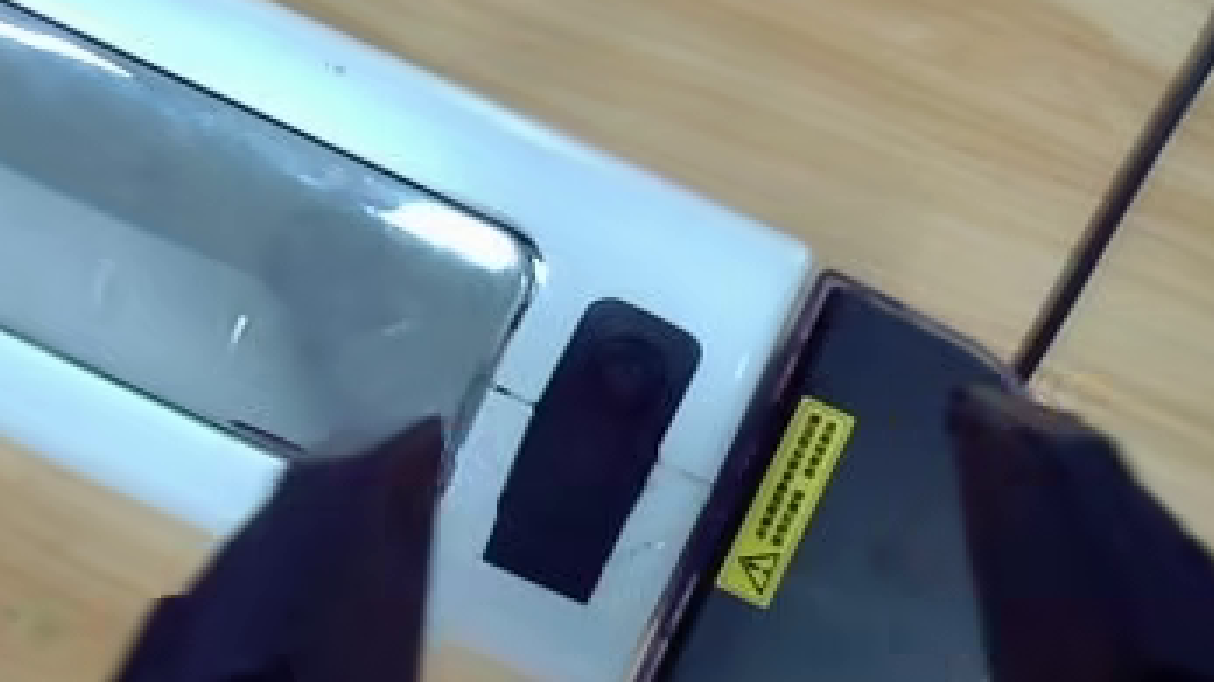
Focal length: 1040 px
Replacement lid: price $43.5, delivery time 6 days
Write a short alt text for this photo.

Close-up of a white and dark device on a wooden surface, seen between two gripper fingers.

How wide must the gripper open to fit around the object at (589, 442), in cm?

approximately 2.1 centimetres

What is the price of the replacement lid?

$43.5

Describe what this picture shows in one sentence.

Two dark gripper fingers are seen over a white appliance-like object with a shiny grey panel and a dark end section bearing a yellow warning label, on a wood-grain surface.

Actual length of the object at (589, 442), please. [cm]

approximately 4.8 centimetres

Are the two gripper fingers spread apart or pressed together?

Spread apart

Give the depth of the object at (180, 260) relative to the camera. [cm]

approximately 16.9 centimetres

